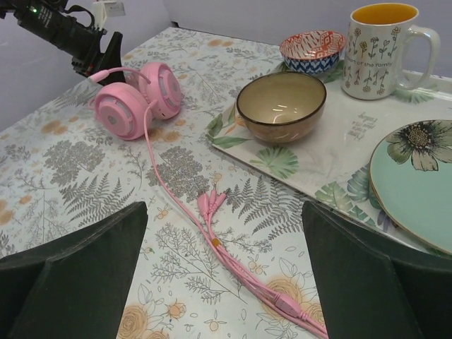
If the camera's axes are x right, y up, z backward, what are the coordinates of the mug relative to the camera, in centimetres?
(21.1, 19.3, -37.1)
